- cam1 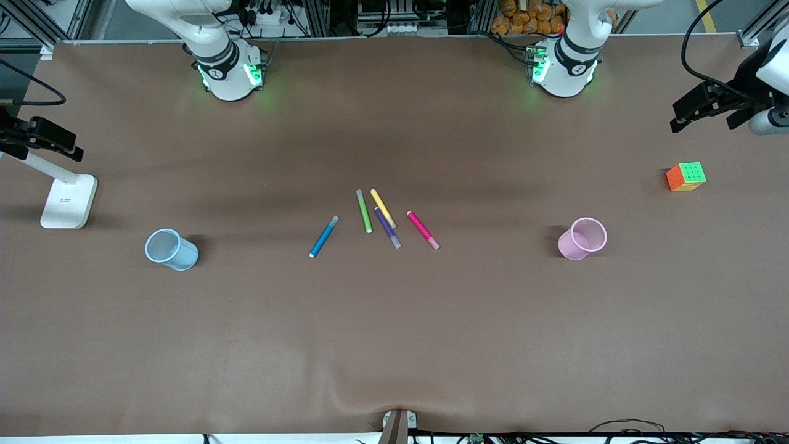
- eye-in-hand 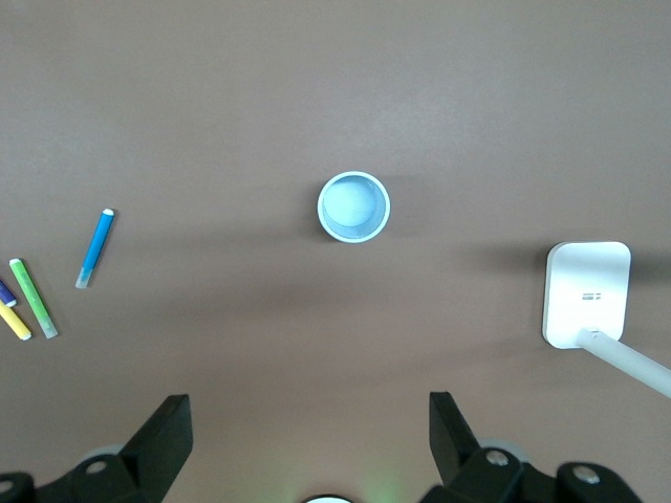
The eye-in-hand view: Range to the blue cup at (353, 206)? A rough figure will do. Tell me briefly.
The depth is 60 cm.

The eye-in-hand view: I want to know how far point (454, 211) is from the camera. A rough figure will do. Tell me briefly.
Close to 60 cm.

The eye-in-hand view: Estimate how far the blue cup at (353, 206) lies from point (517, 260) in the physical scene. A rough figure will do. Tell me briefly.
Looks like 26 cm.

